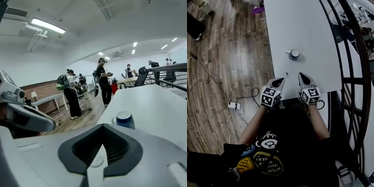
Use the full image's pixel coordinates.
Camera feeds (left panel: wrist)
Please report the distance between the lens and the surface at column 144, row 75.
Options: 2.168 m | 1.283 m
1.283 m
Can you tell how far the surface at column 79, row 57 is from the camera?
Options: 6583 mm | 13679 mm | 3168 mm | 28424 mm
3168 mm
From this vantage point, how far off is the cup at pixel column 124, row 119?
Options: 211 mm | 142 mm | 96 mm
211 mm
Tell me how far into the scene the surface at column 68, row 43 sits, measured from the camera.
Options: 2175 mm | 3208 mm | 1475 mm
3208 mm
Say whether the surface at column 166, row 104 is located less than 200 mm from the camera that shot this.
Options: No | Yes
No
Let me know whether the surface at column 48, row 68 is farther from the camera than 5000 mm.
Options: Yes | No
No
